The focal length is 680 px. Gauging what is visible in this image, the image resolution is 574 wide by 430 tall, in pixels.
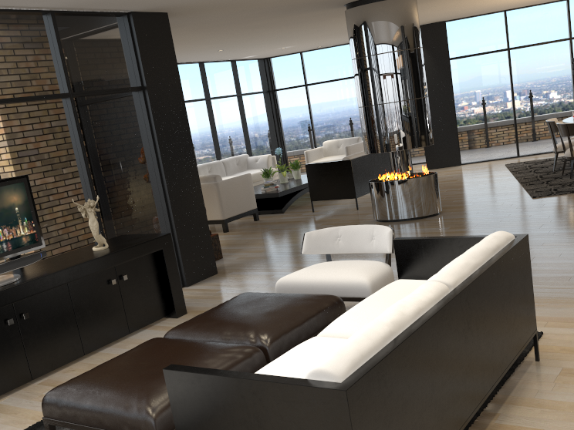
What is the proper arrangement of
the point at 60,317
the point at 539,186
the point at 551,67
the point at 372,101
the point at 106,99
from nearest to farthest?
the point at 60,317 → the point at 106,99 → the point at 372,101 → the point at 539,186 → the point at 551,67

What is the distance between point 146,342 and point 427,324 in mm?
1852

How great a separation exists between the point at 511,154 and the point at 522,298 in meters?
10.1

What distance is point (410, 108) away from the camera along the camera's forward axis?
8335mm

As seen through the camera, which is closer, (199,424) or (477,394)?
(199,424)

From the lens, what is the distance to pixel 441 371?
269 cm

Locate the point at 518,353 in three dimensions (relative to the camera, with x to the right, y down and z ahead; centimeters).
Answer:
(121, 73, 350)

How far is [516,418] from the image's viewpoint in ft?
10.6

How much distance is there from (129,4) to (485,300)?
4.49 metres

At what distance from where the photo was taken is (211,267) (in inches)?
288

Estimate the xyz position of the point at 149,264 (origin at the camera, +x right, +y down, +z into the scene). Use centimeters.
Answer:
(-117, 43, 582)

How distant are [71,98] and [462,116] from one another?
8910mm

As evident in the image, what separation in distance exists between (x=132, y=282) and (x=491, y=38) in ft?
31.5

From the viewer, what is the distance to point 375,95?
8.41 m

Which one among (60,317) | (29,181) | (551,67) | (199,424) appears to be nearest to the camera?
(199,424)

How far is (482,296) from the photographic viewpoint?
310 cm

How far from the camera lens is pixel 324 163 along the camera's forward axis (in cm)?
1021

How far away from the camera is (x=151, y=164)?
6848mm

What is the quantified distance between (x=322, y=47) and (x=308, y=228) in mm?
6506

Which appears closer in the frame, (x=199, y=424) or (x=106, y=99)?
(x=199, y=424)

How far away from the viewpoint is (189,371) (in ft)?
8.18

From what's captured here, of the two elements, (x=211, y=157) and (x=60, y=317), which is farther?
(x=211, y=157)

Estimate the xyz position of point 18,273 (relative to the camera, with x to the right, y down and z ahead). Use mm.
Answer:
(-2008, 444, 5148)
